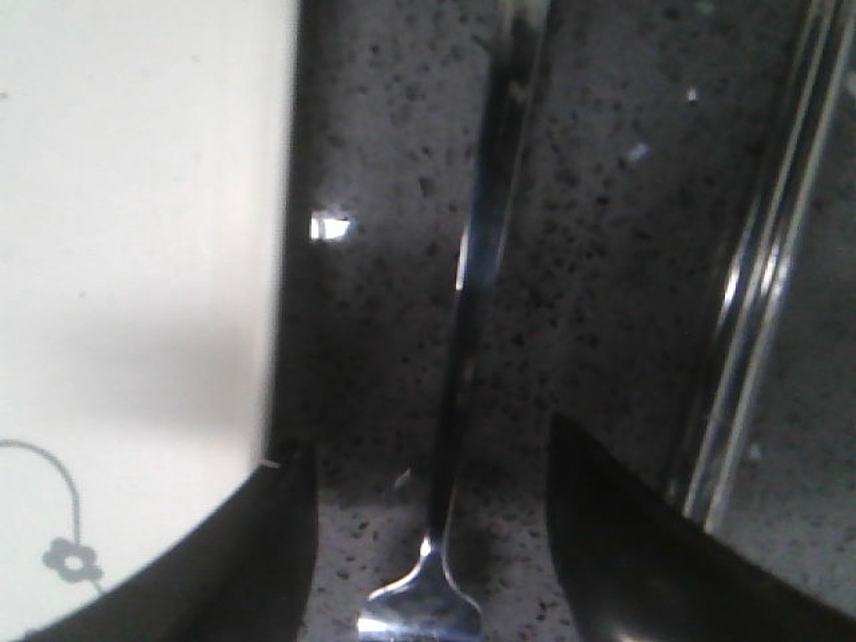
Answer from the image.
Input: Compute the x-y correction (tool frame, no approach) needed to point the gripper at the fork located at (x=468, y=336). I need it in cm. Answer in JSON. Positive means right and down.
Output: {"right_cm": 0.5, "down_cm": -2.2}
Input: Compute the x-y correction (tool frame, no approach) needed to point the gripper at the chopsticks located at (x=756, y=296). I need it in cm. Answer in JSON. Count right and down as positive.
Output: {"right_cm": 5.7, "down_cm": -3.0}
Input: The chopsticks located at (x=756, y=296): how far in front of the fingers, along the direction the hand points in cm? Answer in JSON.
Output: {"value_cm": 1.6}
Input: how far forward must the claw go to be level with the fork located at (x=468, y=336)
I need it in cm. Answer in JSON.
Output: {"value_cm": 1.6}
